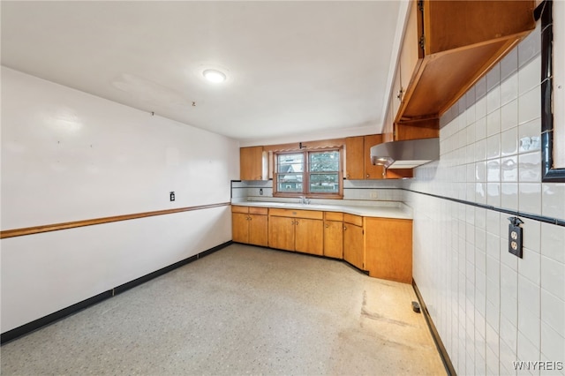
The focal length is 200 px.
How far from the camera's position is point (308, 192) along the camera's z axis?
158 inches

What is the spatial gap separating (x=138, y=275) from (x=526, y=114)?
350cm

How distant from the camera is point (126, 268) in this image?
7.93ft

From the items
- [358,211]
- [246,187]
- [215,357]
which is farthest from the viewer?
[246,187]

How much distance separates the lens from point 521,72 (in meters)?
0.74

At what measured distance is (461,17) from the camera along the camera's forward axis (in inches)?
29.3

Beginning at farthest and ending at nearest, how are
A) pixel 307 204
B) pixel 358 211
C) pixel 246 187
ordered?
pixel 246 187 → pixel 307 204 → pixel 358 211

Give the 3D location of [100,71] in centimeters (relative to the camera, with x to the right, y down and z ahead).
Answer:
(-153, -97, 171)

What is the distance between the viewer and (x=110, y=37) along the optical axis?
1.32 meters

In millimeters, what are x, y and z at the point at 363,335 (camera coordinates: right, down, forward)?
(664, 1215, 1674)

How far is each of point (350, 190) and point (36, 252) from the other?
3.89m

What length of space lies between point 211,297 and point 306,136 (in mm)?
2933

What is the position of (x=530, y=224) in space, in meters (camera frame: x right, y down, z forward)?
(0.86, 0.13, 0.71)

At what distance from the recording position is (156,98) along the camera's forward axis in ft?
7.25

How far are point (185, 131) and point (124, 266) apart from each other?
1.98 metres

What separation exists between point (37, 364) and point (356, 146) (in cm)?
403

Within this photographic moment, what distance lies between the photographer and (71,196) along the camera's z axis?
200 centimetres

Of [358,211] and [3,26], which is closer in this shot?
[3,26]

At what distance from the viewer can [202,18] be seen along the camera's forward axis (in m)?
1.17

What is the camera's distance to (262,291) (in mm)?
2350

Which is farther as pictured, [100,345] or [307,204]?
[307,204]

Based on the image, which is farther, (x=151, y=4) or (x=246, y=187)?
(x=246, y=187)

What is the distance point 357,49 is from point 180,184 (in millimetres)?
2819
